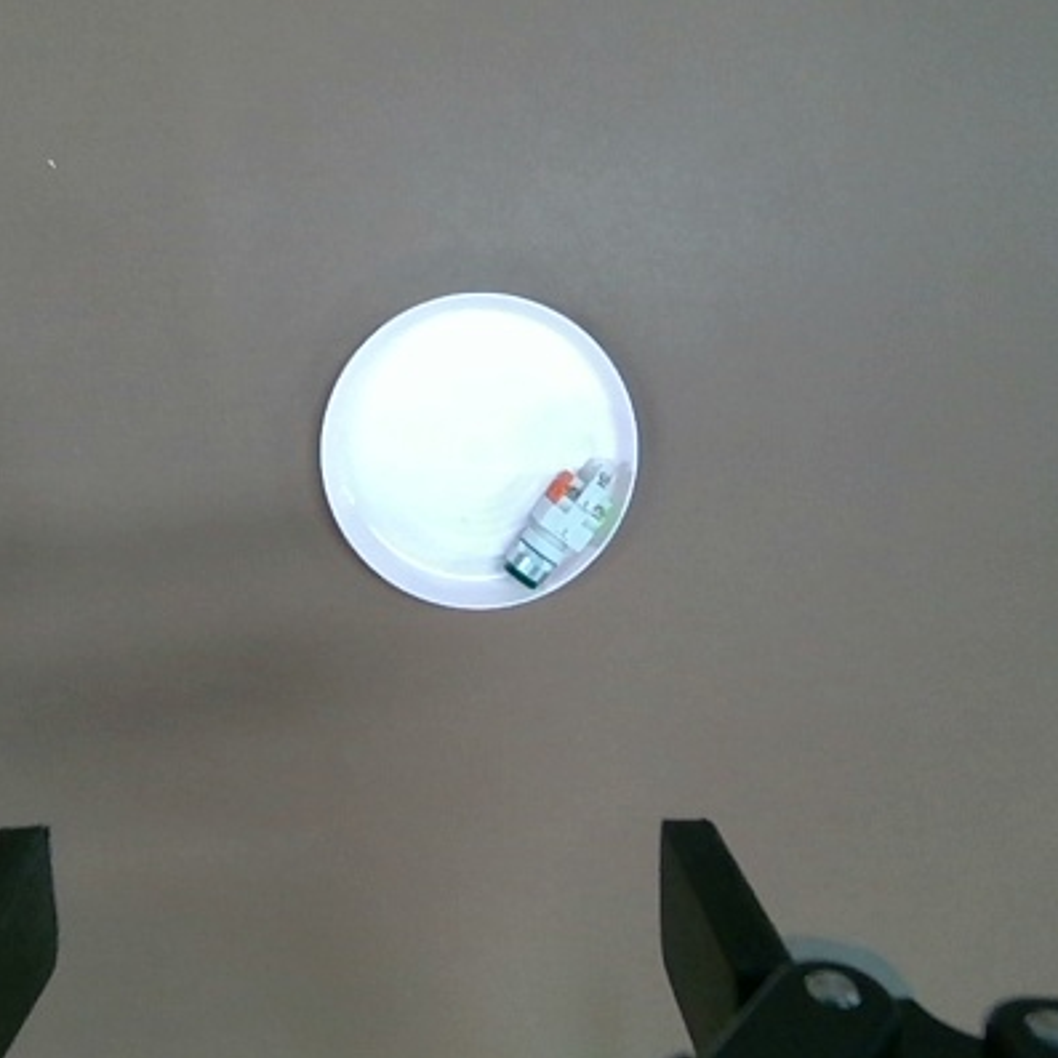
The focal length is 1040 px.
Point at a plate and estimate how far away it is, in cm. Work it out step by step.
Position in the image: (481, 395)
Edges: (368, 562), (592, 338)
Size in pixels = √((592 - 368)² + (562 - 338)²) = 317 px
True size ≈ 18.5 cm
Distance from the camera = focal length · true size / size in pixels = 1040 · 18.5 / 317 = 60.7 cm
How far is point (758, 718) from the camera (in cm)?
63.9
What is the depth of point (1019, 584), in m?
0.634
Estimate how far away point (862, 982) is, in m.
0.104
